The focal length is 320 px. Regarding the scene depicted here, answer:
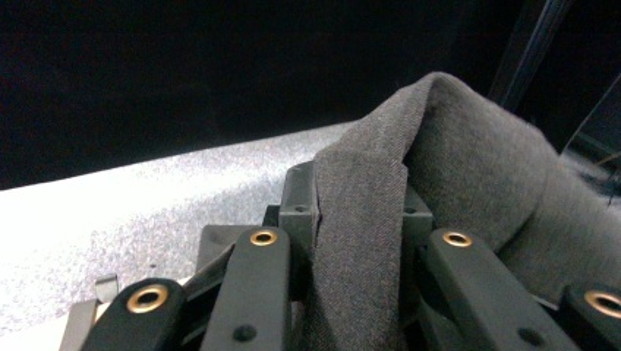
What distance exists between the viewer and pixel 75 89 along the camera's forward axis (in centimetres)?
86.4

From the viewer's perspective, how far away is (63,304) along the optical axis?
80.1cm

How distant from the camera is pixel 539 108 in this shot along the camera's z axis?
3.772 feet

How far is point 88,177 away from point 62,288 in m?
0.391

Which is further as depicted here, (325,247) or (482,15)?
(482,15)

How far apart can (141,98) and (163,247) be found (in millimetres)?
444

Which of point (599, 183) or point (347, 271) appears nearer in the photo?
point (347, 271)

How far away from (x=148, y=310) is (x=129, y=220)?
3.485 ft

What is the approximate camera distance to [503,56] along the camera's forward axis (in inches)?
43.15

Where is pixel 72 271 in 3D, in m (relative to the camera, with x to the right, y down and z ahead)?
(-0.648, 0.264, 0.862)

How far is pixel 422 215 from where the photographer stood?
0.262ft

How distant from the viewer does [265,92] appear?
1052 millimetres

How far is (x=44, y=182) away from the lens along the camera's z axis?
1.037 metres

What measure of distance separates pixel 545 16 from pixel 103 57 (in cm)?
126.7

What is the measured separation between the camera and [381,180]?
0.274 feet

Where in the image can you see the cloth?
[366, 242]

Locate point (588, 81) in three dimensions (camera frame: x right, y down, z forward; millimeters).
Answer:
(863, -292, 981)

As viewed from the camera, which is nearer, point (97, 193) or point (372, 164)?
point (372, 164)
